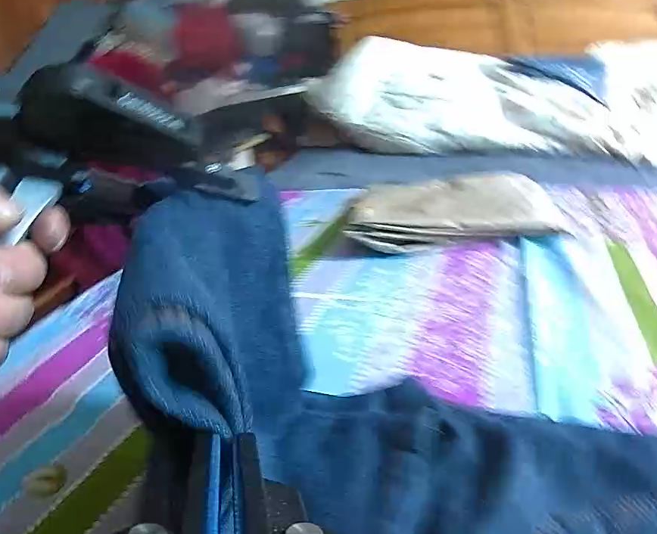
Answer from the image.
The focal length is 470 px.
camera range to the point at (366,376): 41.7 cm.
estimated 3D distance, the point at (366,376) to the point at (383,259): 26.7 cm.
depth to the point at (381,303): 54.2 cm.
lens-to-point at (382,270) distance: 63.0 cm.
